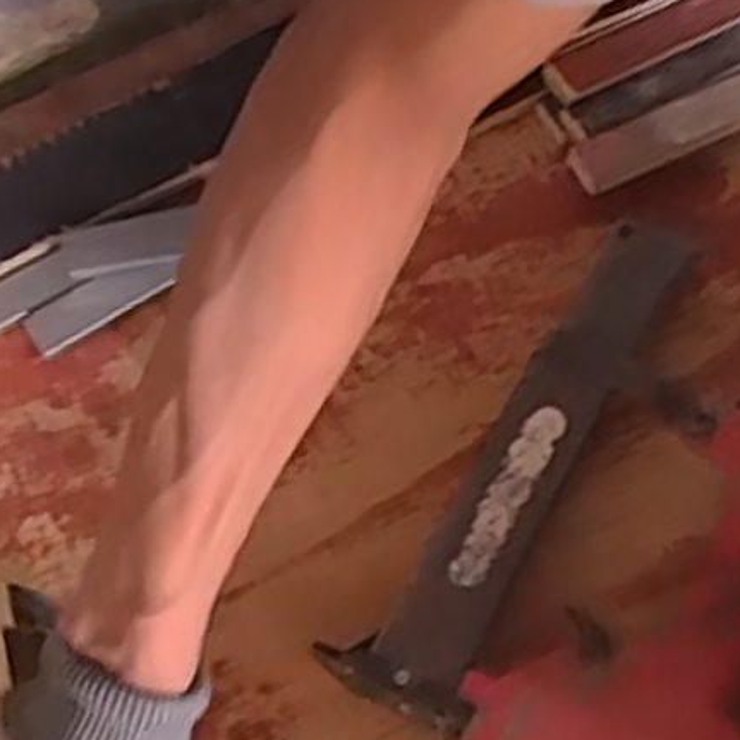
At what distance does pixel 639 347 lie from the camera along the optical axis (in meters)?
0.656

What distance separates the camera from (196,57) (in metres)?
0.803

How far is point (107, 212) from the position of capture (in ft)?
2.435

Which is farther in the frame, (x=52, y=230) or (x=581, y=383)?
(x=52, y=230)

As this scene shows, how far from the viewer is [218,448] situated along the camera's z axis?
0.451 metres

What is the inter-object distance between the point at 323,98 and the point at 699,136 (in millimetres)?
400

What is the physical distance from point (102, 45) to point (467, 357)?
35.1 cm

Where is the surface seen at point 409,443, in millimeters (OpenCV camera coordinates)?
(22, 42, 686)

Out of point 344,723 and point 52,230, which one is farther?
point 52,230

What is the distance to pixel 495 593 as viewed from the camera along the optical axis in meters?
0.600

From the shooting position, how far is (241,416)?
17.68 inches

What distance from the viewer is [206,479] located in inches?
17.91

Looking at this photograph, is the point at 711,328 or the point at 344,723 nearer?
the point at 344,723

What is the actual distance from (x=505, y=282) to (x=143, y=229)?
218 mm

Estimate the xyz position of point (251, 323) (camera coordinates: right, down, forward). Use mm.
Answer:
(-42, -16, 433)

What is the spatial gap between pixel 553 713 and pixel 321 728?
122mm

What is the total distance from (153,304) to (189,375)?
0.935ft

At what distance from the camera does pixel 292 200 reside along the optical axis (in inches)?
16.28

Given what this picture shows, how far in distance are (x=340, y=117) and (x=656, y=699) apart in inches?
12.45

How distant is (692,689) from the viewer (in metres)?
0.564

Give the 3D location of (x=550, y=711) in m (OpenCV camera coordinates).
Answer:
(0.083, 0.157, 0.558)
